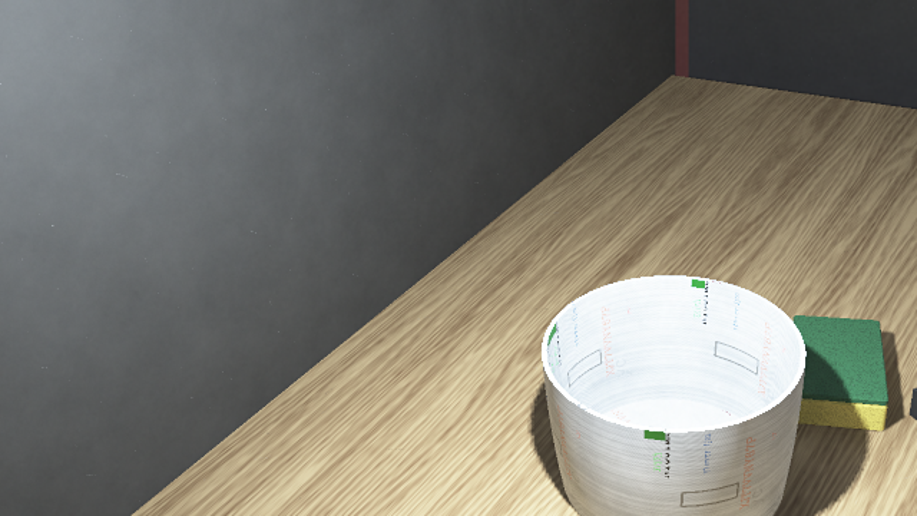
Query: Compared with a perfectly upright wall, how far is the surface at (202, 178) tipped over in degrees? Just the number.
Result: 0
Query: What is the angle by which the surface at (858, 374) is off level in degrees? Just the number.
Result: 0
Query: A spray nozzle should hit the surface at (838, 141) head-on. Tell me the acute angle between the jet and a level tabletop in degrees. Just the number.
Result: 90
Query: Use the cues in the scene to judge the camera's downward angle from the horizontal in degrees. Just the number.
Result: 31
